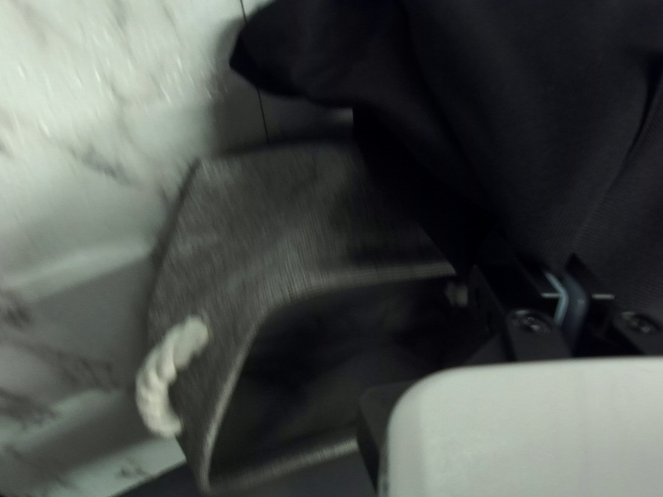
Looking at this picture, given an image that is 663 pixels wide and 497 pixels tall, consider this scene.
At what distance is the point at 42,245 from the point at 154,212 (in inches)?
2.47

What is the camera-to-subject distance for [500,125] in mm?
136

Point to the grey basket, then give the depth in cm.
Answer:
(290,221), 23.2 cm

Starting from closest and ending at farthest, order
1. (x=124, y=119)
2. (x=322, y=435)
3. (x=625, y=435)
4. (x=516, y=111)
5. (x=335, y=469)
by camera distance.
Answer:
1. (x=625, y=435)
2. (x=516, y=111)
3. (x=124, y=119)
4. (x=322, y=435)
5. (x=335, y=469)

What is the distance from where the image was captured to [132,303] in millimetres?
325

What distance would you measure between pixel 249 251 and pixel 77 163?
0.346 feet

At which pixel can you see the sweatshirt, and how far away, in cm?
(530, 138), 13.4 cm

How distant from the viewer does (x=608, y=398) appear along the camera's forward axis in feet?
0.242

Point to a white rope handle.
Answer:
(165,373)

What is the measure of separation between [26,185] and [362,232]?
172 millimetres

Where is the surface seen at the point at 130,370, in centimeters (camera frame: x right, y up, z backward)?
(-15.3, -9.2, -36.4)

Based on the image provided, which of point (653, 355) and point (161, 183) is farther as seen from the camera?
point (161, 183)

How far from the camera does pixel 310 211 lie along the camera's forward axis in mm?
234

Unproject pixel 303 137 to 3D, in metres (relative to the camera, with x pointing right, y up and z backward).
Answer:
(-0.018, 0.069, -0.304)

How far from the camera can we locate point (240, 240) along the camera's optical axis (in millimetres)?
236

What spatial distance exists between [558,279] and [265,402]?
0.231 m

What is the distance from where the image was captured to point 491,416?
0.235ft

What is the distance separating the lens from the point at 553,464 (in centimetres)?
6.5

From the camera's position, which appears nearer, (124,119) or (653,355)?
(653,355)

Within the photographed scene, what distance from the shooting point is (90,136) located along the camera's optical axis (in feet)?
0.799
